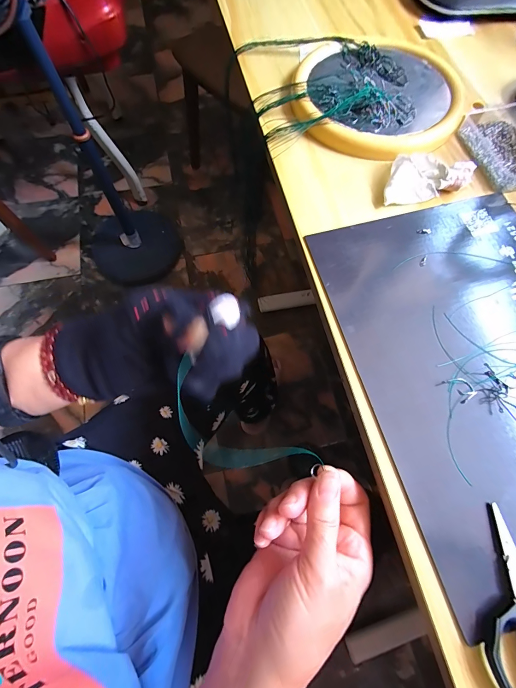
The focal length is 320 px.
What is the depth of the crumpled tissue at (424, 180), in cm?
30.0
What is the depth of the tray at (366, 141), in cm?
33.9
